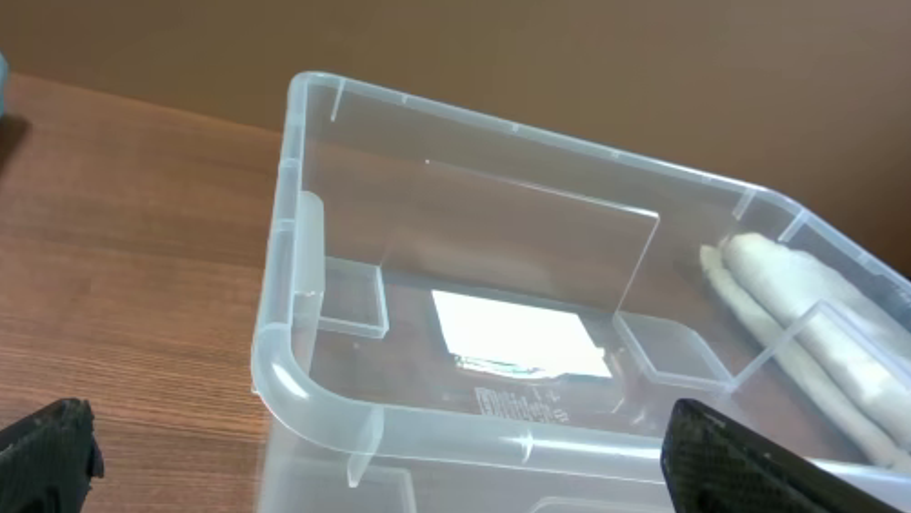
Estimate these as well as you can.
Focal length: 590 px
range to the container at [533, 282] - 46.2 centimeters.
left/right shift for the container - Right: 11.5 centimeters.
